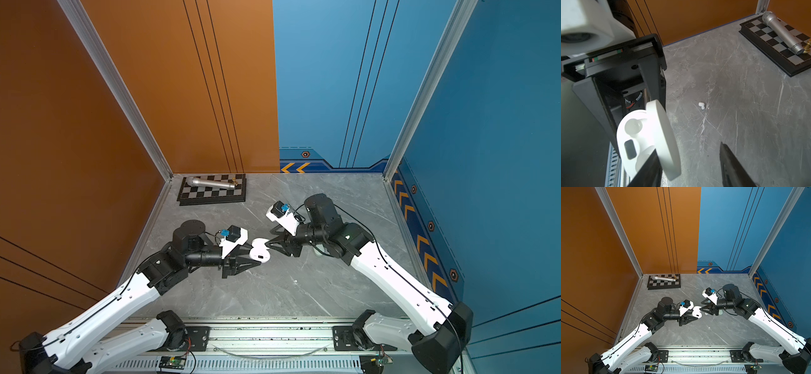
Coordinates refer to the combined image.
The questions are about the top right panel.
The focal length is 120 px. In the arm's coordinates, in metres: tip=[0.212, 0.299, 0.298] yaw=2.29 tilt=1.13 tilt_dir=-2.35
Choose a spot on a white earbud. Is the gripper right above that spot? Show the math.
White earbud: pixel (701, 105)
Where the gripper would land: (709, 173)
Gap right in the picture ~ -0.010 m
Gap up in the picture ~ 0.178 m
Picture right, in the arm's axes = (cos(yaw), sin(yaw)) = (cos(2.29), sin(2.29)) = (-0.659, 0.752)
Picture up, in the arm's axes = (-sin(yaw), cos(yaw)) = (-0.752, -0.659)
Move = gap right * picture right + gap up * picture up = -0.010 * (-0.659, 0.752) + 0.178 * (-0.752, -0.659) = (-0.127, -0.125) m
Target = tip + move = (0.212, 0.299) + (-0.127, -0.125) = (0.085, 0.174) m
Length of the move = sqrt((-0.127)**2 + (-0.125)**2) = 0.178 m
Lined up (within 0.02 m)? 0.178 >= 0.02, so no
